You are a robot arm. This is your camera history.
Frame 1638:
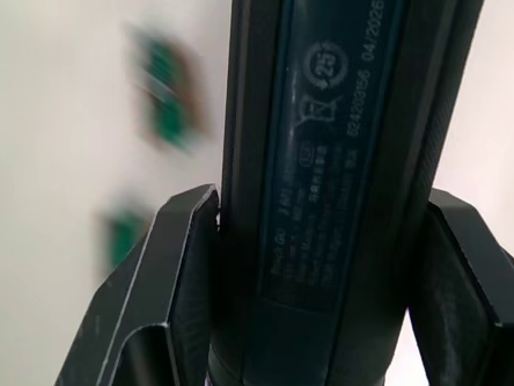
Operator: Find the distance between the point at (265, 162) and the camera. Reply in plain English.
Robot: Approximately 6.6 centimeters.
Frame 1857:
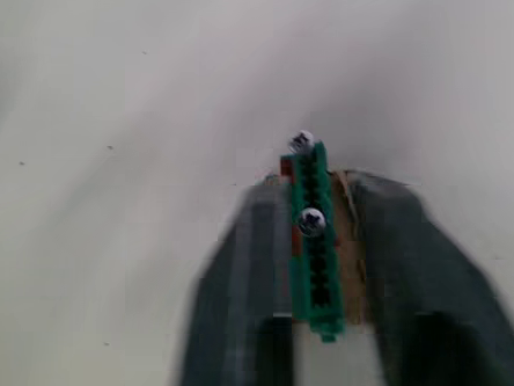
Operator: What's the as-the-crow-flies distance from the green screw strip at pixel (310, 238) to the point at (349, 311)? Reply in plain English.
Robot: It comes to 1.7 centimeters.
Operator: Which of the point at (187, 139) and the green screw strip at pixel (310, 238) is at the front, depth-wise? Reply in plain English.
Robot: Should be the green screw strip at pixel (310, 238).
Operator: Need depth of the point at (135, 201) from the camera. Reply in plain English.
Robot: Its depth is about 14.1 centimeters.
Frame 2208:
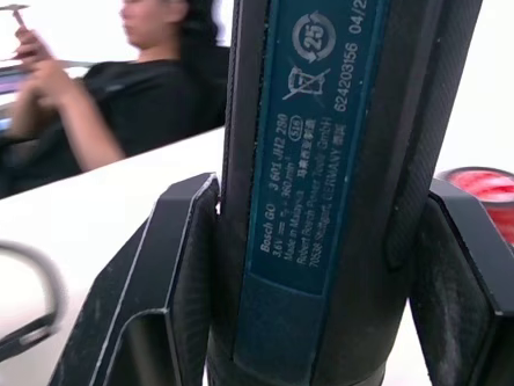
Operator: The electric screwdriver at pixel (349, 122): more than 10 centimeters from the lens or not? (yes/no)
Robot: no
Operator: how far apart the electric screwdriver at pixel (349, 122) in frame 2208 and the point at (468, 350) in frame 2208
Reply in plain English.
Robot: roughly 3.5 centimeters
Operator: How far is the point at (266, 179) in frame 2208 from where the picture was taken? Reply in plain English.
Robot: Roughly 6.7 centimeters from the viewpoint.
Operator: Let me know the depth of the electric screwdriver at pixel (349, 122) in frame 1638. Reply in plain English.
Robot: Estimated at 6.1 centimeters.
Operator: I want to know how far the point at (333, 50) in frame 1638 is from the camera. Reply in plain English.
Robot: Estimated at 5.8 centimeters.
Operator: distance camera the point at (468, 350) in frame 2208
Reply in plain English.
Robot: Close to 6.2 centimeters.
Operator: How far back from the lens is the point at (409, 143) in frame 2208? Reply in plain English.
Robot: Roughly 6.2 centimeters.
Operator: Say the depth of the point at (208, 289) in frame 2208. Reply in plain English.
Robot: That's 8.0 centimeters.
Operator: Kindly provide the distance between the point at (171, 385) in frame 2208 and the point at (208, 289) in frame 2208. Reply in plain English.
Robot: The distance is about 1.8 centimeters.
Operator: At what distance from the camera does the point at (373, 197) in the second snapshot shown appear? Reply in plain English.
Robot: Somewhere near 8.3 centimeters.
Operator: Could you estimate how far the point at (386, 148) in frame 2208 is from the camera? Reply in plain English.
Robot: I'd estimate 6.2 centimeters.
